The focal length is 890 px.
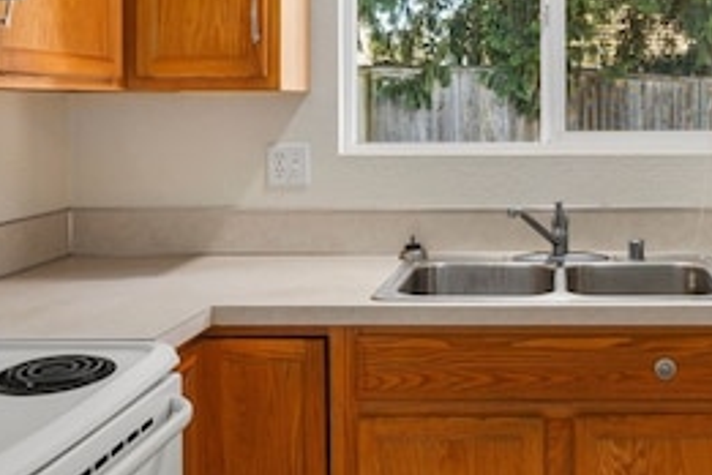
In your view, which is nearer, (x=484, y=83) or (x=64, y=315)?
(x=64, y=315)

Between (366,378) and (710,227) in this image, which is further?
(710,227)

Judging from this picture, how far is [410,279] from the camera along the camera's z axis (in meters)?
2.30

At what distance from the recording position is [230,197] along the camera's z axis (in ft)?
8.45

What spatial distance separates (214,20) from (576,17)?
0.96 meters

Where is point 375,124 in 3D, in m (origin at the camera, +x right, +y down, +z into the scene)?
(0.06, -0.32, 2.56)

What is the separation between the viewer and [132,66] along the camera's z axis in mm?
2254

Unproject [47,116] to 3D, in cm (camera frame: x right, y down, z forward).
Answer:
(-78, -33, 254)

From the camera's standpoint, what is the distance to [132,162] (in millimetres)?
2626

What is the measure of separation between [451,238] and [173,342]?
2.94 ft

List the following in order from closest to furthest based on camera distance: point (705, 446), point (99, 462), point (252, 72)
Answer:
point (99, 462) < point (705, 446) < point (252, 72)

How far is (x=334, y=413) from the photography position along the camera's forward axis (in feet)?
6.34

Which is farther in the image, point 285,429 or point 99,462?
point 285,429

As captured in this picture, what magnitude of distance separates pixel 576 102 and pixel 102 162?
131 cm

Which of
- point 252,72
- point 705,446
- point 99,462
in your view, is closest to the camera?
point 99,462

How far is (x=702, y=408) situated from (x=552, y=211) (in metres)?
0.75

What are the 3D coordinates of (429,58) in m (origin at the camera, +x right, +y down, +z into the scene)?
(0.21, -0.50, 2.51)

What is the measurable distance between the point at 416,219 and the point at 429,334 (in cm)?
64

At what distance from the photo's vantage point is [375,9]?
2.52 m

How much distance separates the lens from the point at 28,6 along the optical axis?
1854 mm

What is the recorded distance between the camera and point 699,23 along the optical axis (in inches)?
91.8

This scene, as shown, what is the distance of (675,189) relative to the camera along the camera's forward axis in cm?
232

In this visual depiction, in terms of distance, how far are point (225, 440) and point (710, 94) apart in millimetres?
1516
